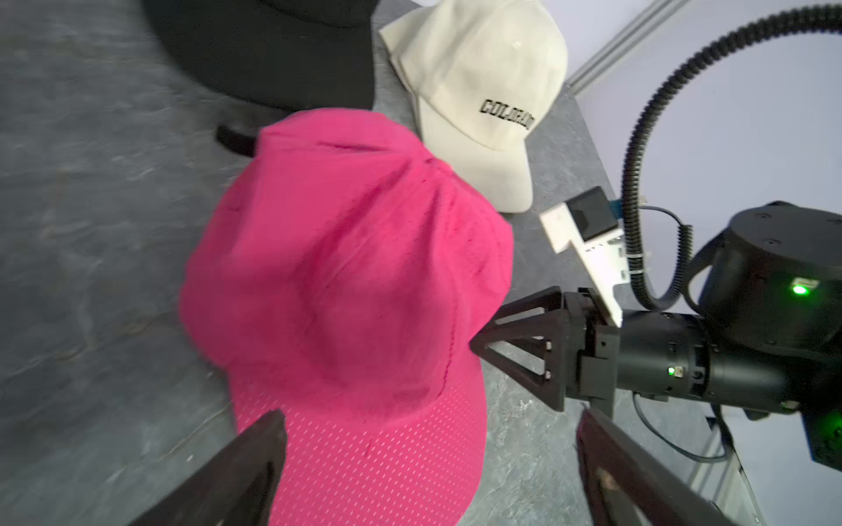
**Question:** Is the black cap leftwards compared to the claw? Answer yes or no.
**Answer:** Yes.

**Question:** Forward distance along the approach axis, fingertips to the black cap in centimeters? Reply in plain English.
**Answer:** Around 21.2 cm to go.

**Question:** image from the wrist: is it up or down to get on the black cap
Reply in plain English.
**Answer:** Up, toward the black cap.

